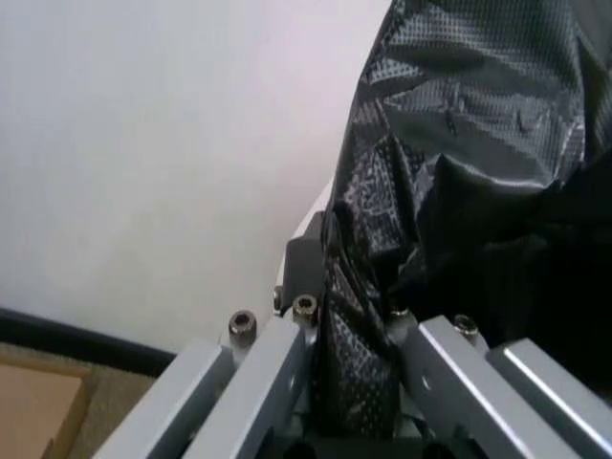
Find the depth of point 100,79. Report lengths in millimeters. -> Roughly 342 mm
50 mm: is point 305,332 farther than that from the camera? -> Yes
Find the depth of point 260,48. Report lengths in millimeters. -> Roughly 333 mm
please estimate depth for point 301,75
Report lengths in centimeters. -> Roughly 34.4 cm
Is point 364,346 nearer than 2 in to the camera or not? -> No
